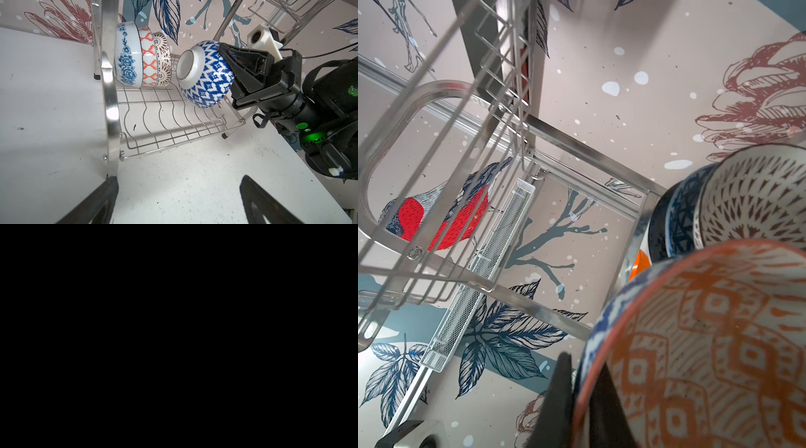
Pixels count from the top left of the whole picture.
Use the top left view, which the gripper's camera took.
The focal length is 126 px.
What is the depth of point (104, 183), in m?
0.083
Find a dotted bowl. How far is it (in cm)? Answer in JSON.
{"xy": [164, 62], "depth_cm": 24.6}
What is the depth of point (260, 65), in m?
0.191
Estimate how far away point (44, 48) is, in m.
0.297
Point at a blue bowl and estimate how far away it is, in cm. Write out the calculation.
Location: (209, 77)
Opposite edges: (192, 47), (216, 104)
Size in the image = √((216 - 192)² + (104 - 47)²) = 62 px
Actual size ≈ 9.7 cm
Distance = focal length × actual size / size in the image = 126 × 9.7 / 62 = 19.7 cm
